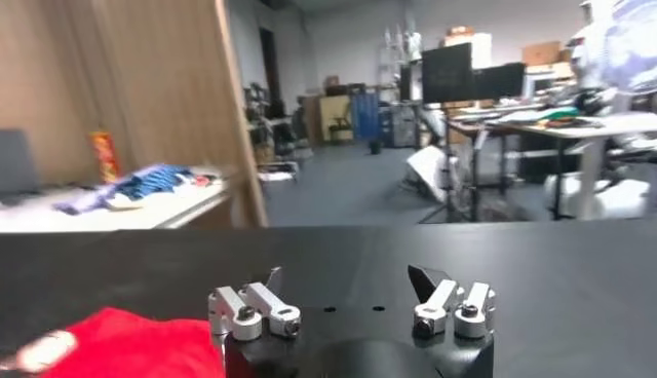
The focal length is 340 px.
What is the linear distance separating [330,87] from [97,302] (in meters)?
7.668

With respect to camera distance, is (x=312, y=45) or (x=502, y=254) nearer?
(x=502, y=254)

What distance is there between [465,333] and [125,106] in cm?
167.1

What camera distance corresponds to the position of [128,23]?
1362mm

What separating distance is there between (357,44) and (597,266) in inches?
304.15

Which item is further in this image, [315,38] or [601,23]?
[315,38]

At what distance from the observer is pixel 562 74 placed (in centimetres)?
520.0

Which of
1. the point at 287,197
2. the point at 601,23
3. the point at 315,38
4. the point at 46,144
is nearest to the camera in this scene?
the point at 46,144

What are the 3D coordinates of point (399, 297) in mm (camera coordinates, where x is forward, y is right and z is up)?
(388, 80, -117)

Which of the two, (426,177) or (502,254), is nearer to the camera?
(502,254)

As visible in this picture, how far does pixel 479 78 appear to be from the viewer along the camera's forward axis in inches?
144.36

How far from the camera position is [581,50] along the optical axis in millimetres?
2214

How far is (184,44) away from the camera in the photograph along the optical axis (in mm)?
1392

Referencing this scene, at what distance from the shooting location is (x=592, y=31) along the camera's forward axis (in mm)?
2153

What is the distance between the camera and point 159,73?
142.9cm

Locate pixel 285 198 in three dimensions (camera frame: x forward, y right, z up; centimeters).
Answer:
(386.9, -50.9, -4.2)

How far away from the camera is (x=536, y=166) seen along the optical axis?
346.5cm

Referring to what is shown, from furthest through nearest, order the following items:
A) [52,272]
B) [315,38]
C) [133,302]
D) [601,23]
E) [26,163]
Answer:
[315,38], [601,23], [26,163], [52,272], [133,302]

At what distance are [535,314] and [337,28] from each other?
26.023 ft

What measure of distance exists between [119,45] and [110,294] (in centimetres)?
131.7

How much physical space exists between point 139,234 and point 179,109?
938 mm

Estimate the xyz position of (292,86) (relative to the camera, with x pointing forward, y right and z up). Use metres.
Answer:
(7.695, -0.876, 2.462)

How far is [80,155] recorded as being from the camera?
5.675ft
